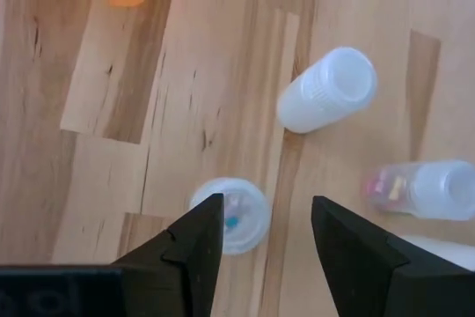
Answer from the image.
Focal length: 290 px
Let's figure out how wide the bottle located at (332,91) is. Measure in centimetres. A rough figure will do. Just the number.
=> 3
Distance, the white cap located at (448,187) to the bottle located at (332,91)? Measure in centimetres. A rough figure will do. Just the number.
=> 8
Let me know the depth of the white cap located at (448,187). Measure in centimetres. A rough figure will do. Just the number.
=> 15
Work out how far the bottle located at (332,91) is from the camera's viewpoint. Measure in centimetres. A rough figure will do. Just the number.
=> 14
